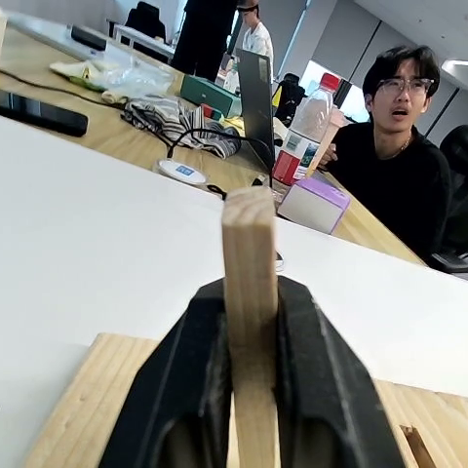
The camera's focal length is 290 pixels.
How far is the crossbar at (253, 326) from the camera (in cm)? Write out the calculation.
Actual size ≈ 1.1 cm
Edge pixels: (226, 328), (275, 326)
Size in pixels = √((275 − 226)² + (328 − 326)²) = 49 px
Depth = focal length × actual size / size in pixels = 290 × 1.1 / 49 = 6.5 cm
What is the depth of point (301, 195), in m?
0.508
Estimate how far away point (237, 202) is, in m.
0.067
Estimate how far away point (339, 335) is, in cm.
6.2
